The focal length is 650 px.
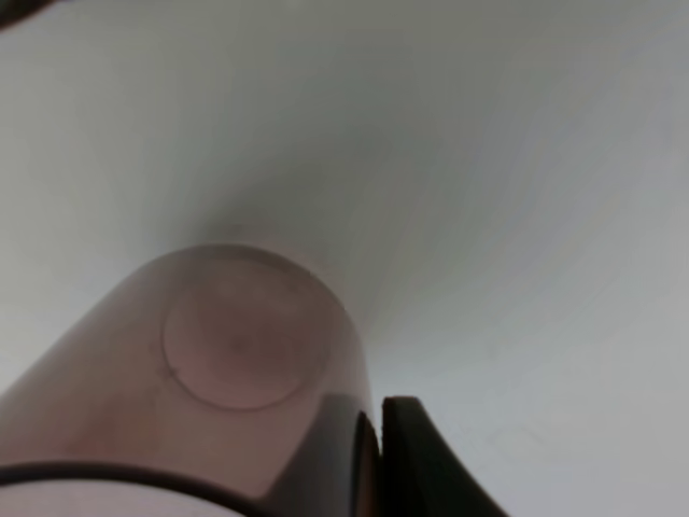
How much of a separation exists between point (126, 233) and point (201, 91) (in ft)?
0.142

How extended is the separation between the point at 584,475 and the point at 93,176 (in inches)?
6.21

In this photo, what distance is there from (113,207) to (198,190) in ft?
0.076

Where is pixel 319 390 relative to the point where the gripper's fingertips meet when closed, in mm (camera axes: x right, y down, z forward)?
(-12, 5, 55)

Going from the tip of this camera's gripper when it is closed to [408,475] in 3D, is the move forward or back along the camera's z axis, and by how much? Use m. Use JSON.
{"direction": "back", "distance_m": 0.032}

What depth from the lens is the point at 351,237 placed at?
17.1cm

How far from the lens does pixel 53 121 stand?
0.543 ft

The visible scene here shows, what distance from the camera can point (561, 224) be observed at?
0.545 ft

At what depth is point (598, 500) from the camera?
190mm

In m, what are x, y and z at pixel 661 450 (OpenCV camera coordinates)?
(0.087, 0.052, 0.184)

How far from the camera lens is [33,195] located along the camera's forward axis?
0.172m

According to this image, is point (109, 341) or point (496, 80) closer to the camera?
point (496, 80)

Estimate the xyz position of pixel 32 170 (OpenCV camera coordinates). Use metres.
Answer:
(-0.082, -0.024, 0.170)

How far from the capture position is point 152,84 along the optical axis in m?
0.161

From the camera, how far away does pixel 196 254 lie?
177 mm

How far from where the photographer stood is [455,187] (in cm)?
16.5

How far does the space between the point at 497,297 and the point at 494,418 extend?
0.119 ft

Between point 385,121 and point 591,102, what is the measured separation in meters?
0.049

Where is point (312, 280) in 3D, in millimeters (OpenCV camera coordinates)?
(-10, 5, 177)

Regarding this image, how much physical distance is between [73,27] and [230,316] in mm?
81

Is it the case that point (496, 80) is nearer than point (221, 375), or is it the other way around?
point (496, 80)

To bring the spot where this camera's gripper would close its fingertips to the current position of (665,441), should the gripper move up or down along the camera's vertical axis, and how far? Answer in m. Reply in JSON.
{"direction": "down", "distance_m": 0.019}

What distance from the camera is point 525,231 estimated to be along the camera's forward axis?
16.7cm

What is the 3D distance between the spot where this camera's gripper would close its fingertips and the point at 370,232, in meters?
0.060
